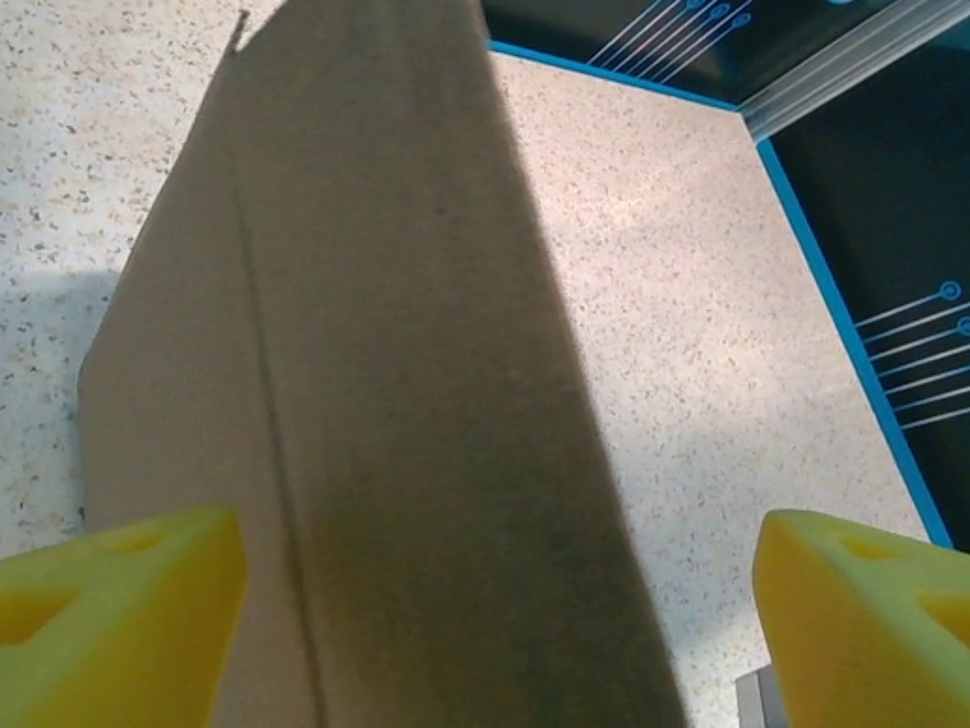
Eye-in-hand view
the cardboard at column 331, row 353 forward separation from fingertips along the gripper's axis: 1.2 cm.
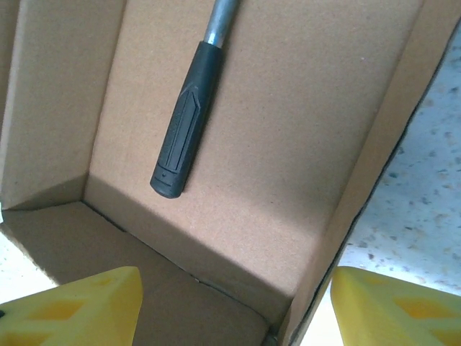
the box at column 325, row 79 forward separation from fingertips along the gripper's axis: 6.0 cm.
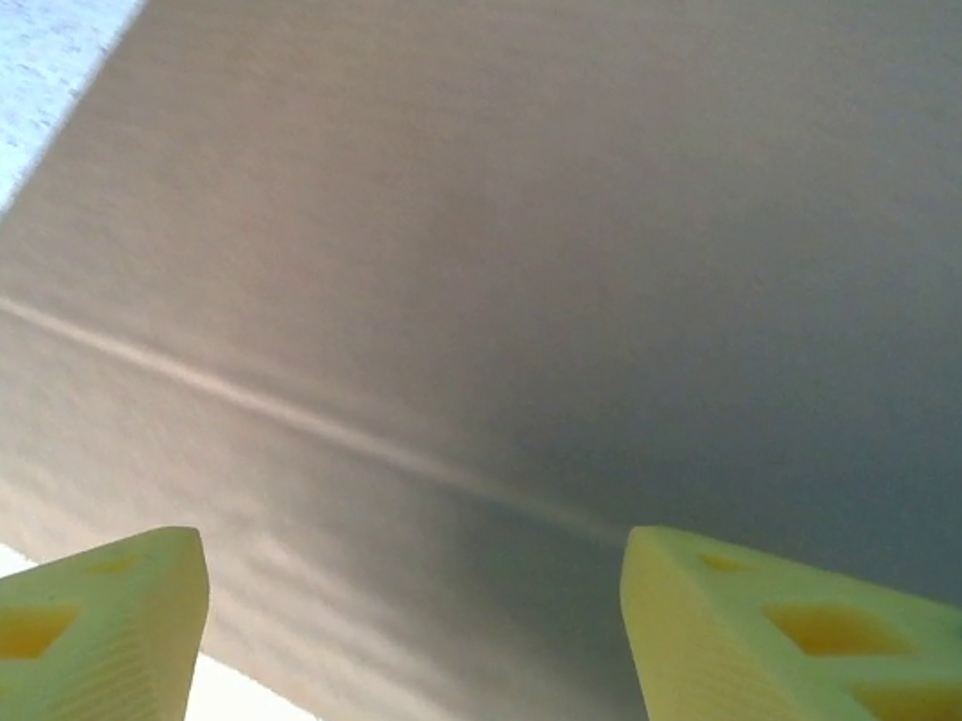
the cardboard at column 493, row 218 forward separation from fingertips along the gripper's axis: 7.5 cm.
